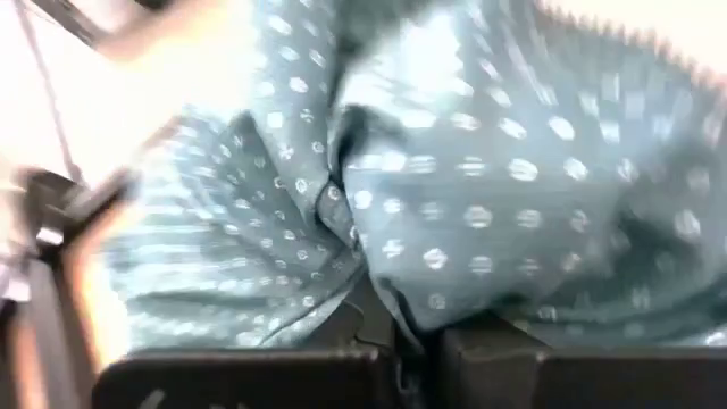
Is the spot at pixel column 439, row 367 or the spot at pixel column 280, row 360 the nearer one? spot at pixel column 280, row 360
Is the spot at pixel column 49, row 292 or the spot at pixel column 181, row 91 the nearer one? spot at pixel column 49, row 292
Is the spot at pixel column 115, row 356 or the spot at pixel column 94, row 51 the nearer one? spot at pixel column 115, row 356
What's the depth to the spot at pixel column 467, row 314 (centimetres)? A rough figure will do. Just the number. 7
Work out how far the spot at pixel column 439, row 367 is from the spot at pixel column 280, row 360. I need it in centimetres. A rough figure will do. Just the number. 5
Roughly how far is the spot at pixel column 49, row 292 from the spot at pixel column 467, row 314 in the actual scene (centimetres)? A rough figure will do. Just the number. 31
